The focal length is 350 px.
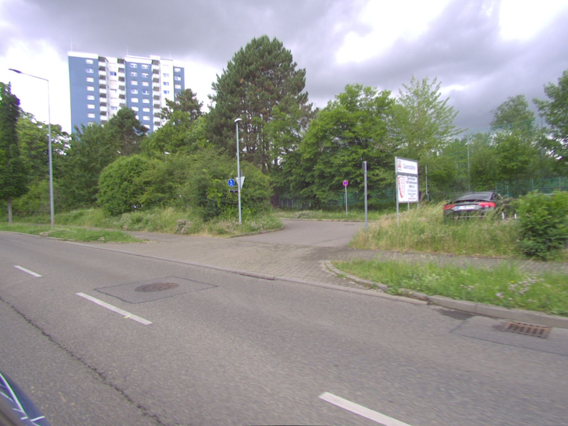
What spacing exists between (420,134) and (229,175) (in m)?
14.5

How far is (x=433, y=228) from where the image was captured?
436 inches

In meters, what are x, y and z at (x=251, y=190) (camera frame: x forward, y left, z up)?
(21.08, 1.92, 1.27)

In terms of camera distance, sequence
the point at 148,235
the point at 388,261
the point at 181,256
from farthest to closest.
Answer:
1. the point at 148,235
2. the point at 181,256
3. the point at 388,261

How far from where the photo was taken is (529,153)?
2306cm

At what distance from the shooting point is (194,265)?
1021 cm

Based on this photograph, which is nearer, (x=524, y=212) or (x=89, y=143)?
(x=524, y=212)

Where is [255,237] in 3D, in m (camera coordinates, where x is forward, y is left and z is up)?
(18.11, 1.46, -1.20)

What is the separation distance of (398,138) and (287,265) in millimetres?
22266

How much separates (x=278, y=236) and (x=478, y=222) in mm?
9894

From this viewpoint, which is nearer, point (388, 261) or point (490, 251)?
point (388, 261)

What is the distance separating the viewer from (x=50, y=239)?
20.7 meters

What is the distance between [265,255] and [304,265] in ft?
7.86

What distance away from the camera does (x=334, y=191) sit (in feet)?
104

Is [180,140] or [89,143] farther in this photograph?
[180,140]

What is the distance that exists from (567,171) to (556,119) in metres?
3.42

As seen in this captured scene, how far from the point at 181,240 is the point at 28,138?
3892 cm

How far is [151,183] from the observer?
29217 millimetres

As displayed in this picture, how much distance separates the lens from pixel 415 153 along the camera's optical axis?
86.9 ft

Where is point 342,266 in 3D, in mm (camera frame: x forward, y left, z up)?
(8471, -1409, -1242)

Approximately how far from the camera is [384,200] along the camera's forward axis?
2857cm

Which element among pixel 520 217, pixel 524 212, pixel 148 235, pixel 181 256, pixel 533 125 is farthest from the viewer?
pixel 533 125

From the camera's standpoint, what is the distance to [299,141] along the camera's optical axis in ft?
117
